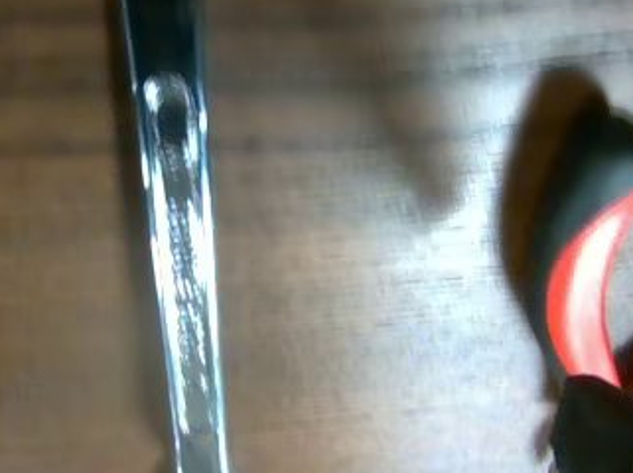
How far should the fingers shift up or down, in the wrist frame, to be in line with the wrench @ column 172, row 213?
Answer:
up: 2.5 cm
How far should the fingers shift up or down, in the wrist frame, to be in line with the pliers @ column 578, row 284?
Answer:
up: 1.2 cm
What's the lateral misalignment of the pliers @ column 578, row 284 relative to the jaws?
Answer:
right: 5.4 cm
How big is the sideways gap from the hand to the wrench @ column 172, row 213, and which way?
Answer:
left: 1.1 cm
